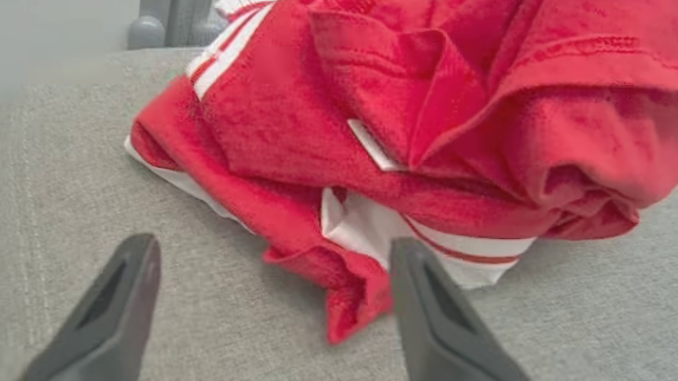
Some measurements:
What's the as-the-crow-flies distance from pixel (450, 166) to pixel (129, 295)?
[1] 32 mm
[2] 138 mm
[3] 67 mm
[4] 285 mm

2

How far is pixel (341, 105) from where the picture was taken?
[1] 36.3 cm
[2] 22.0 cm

2

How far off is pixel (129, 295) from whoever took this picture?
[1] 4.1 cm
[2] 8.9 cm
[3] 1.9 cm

2

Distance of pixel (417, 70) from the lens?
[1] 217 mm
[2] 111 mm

1

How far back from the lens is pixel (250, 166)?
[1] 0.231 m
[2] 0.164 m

1

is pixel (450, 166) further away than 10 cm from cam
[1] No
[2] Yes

2

